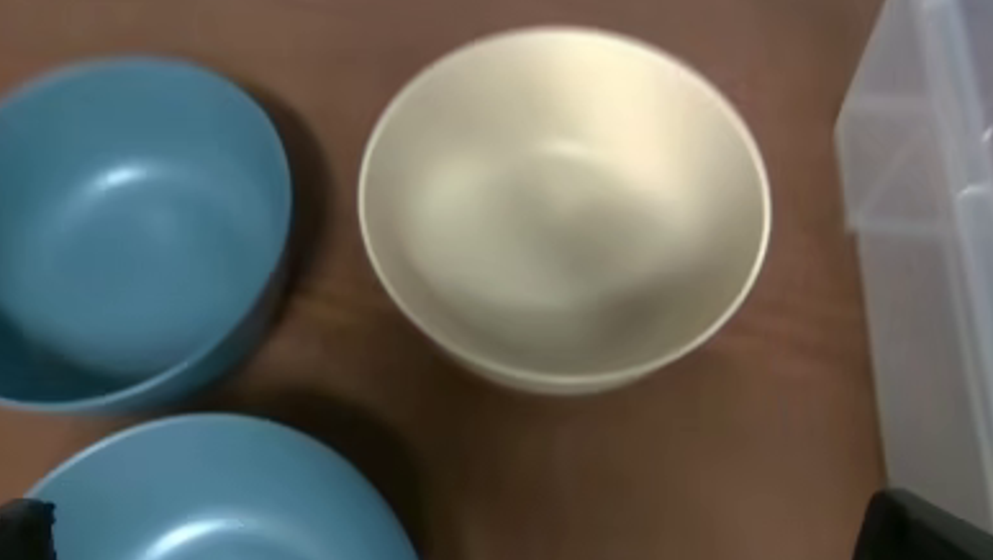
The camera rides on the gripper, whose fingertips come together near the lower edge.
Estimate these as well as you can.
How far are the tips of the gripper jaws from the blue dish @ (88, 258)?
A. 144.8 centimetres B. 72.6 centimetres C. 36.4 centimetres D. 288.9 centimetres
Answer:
C
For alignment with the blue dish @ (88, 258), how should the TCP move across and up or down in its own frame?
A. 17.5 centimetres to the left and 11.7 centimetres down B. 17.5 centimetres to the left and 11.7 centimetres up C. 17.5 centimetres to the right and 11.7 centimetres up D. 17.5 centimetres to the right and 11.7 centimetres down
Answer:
A
